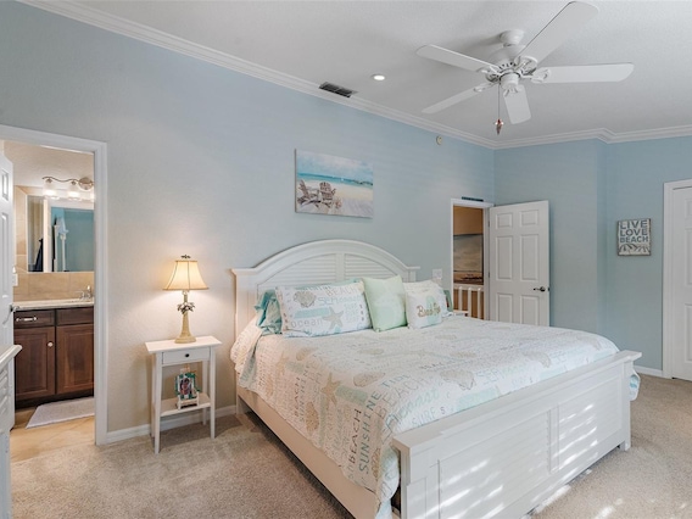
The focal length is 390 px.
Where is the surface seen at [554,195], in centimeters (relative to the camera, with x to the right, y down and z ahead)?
(256, -78, 463)

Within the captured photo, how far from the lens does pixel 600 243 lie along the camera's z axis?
441cm

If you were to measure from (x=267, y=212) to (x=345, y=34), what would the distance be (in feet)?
4.84

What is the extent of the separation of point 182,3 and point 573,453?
349 centimetres

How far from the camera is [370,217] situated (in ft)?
12.9

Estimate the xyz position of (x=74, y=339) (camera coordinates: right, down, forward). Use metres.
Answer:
(-2.41, 0.71, 3.58)

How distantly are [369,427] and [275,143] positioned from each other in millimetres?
2551

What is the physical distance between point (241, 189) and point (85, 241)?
216cm

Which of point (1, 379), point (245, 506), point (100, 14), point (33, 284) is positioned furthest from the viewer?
point (33, 284)

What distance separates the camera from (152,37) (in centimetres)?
278

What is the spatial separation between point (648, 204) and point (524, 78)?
2995 mm

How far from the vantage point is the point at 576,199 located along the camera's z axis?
4.46m

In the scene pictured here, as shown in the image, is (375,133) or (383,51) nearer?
(383,51)

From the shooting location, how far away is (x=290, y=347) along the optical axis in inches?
94.5

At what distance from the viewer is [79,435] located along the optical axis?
2855 mm

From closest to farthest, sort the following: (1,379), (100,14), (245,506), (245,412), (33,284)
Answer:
1. (1,379)
2. (245,506)
3. (100,14)
4. (245,412)
5. (33,284)

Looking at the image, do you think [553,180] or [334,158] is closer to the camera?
[334,158]

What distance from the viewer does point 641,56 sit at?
274cm

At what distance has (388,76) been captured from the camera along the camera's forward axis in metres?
3.24

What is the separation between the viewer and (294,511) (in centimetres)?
194

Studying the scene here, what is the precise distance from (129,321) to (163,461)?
959mm

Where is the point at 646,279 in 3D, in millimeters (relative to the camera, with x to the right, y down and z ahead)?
(3433, 229, 4278)

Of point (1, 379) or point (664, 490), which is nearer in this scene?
point (1, 379)
